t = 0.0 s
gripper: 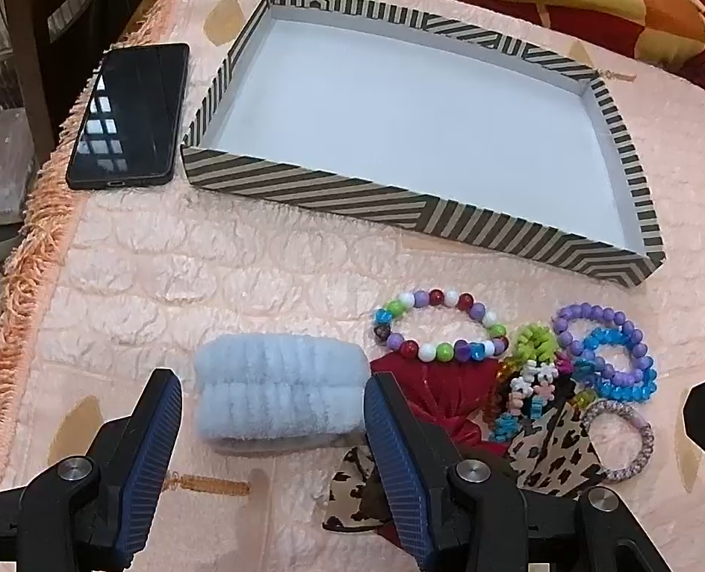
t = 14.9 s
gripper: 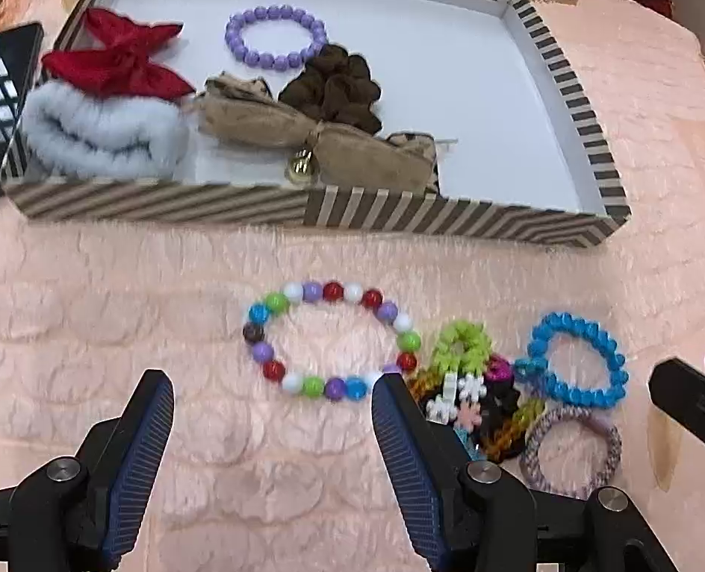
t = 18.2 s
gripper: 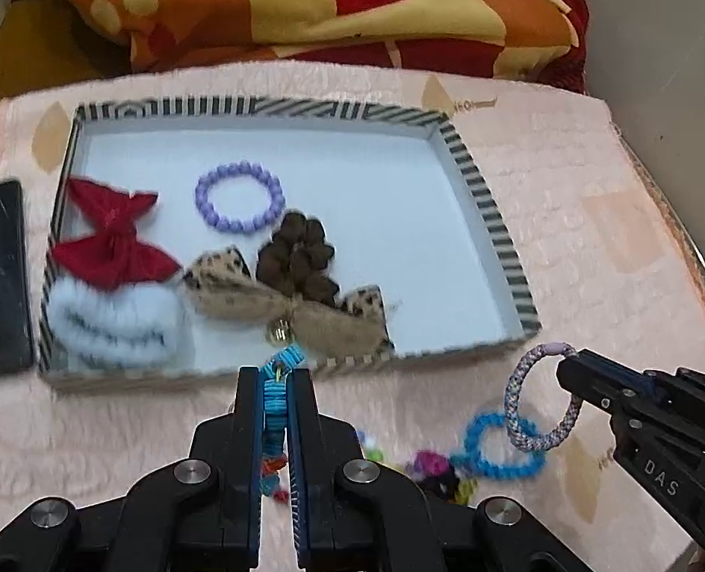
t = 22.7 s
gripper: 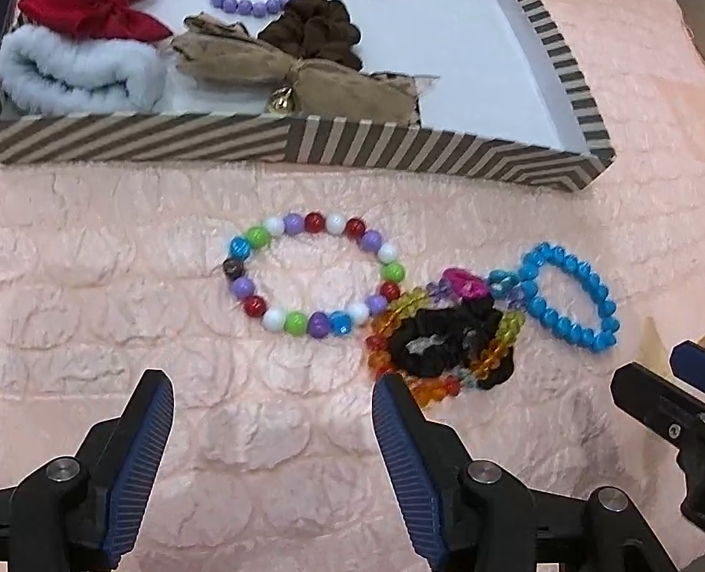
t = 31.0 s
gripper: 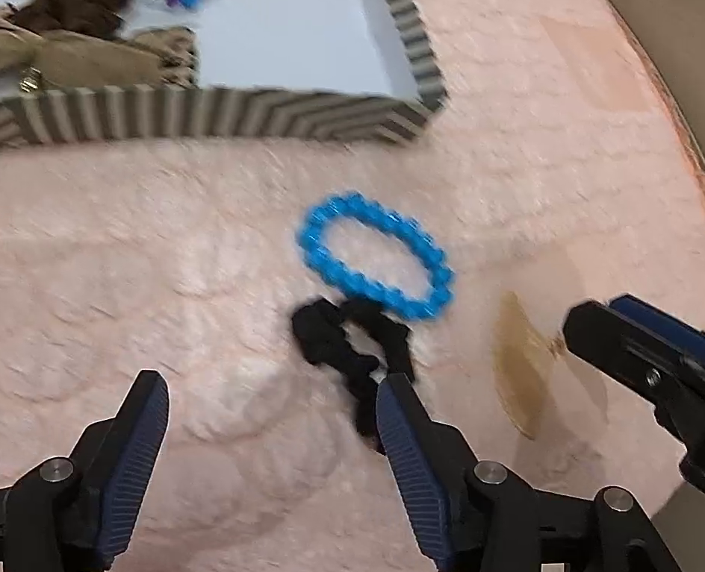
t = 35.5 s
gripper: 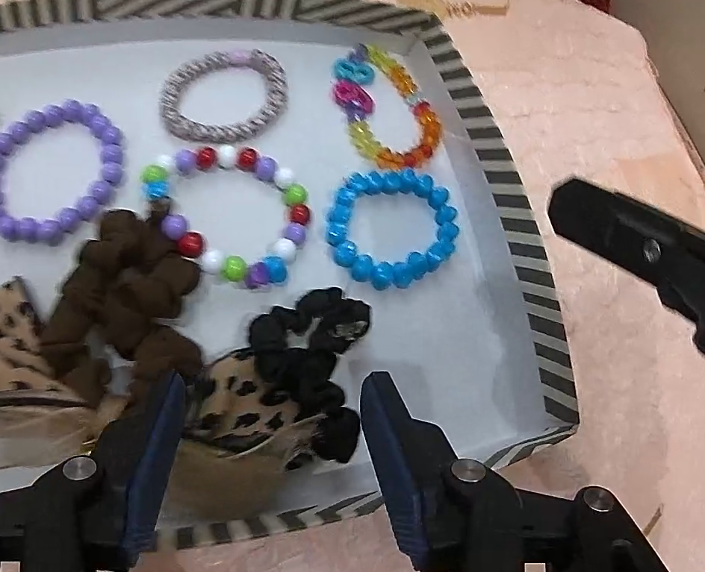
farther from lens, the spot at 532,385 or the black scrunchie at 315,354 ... spot at 532,385
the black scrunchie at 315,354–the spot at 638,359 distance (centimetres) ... 22.8
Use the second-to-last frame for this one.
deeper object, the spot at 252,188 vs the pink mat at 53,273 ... spot at 252,188
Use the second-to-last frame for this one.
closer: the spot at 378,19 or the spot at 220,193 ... spot at 220,193
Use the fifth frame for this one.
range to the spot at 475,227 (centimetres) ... 22.6
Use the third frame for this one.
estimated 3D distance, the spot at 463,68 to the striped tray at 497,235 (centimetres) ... 24.7
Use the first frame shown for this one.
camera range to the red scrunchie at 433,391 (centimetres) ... 22.5
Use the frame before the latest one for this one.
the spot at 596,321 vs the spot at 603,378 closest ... spot at 596,321
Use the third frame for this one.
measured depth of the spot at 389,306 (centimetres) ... 32.8
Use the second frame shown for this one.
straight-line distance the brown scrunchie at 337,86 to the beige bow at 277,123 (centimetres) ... 5.1
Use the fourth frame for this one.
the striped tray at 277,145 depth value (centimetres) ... 19.3
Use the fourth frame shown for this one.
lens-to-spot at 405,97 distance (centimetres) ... 19.6
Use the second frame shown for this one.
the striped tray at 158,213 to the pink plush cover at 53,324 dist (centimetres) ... 7.2
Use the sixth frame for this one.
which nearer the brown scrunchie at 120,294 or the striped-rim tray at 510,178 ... brown scrunchie
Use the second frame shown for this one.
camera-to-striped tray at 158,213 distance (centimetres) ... 19.6
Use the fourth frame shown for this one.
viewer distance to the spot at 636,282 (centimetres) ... 24.7
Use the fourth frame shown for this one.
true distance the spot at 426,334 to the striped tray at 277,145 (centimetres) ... 10.4
